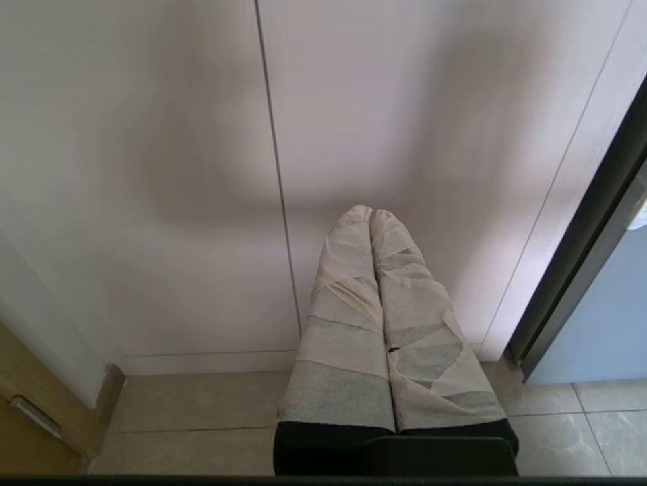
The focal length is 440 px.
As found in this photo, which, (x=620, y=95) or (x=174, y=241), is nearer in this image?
(x=620, y=95)

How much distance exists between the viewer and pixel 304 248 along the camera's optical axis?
844 millimetres

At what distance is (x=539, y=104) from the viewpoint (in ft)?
2.08

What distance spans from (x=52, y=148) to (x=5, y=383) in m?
0.43

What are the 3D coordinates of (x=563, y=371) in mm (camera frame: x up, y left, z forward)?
(-322, -601, 1081)

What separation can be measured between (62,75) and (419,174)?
528 mm

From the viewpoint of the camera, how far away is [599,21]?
0.55 metres

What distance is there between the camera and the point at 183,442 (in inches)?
42.95

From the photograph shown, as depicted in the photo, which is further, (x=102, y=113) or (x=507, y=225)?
(x=507, y=225)

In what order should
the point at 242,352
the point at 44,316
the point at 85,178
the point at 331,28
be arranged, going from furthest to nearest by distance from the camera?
1. the point at 242,352
2. the point at 44,316
3. the point at 85,178
4. the point at 331,28

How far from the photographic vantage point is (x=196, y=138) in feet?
2.14

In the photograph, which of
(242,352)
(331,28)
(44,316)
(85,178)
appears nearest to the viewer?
(331,28)

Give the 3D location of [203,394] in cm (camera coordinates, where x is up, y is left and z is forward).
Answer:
(-40.3, 32.0, 116.6)

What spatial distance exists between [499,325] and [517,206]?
0.41 meters

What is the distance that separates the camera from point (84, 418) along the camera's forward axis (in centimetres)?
101.2

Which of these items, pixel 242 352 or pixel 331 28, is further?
pixel 242 352

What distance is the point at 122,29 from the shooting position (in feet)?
1.75

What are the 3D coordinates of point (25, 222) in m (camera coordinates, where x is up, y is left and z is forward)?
(0.035, 0.510, 0.752)

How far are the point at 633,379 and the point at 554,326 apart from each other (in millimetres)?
391

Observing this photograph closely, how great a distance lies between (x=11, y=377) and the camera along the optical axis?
2.538ft

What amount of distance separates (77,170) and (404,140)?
50.7 cm

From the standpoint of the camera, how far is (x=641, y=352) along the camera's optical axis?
3.344ft

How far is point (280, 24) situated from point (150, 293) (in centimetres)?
62.0
